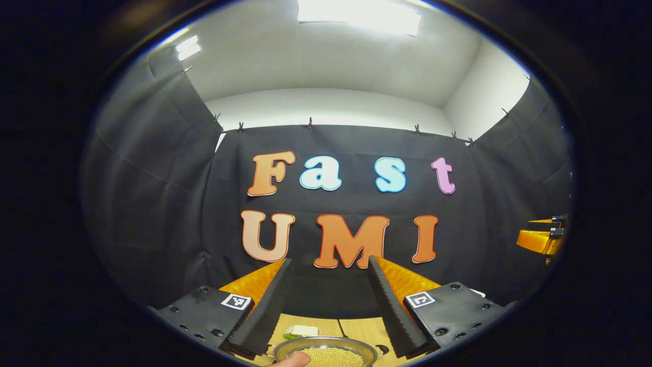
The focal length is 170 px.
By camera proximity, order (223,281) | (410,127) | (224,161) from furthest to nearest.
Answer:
(410,127) > (224,161) > (223,281)

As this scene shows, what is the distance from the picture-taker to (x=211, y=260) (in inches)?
23.75

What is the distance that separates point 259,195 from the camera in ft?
2.582

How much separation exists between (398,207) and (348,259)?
1.125 feet

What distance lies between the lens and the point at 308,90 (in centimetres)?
183.9

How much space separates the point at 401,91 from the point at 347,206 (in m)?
2.063

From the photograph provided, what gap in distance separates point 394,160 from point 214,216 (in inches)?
40.83

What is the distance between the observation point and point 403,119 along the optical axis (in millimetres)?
1630

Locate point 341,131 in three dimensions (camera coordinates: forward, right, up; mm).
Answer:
(948, 97, 374)

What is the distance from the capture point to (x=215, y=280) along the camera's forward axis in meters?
0.559

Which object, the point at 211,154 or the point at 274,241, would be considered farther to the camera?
the point at 211,154

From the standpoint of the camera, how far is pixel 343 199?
29.00 inches

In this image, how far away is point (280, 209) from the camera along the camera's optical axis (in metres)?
0.744

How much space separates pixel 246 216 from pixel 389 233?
694 mm

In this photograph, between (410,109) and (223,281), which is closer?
(223,281)

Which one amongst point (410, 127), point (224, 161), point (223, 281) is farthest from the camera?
point (410, 127)

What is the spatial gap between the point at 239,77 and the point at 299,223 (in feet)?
7.841

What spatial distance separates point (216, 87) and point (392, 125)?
270.3 centimetres

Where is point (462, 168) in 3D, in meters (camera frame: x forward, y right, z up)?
(0.704, 0.823, 0.105)

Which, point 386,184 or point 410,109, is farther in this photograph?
point 410,109

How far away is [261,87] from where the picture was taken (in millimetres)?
1870

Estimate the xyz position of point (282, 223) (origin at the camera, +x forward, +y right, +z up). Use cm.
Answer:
(70.8, -19.9, -20.6)

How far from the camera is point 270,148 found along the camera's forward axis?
94.1cm
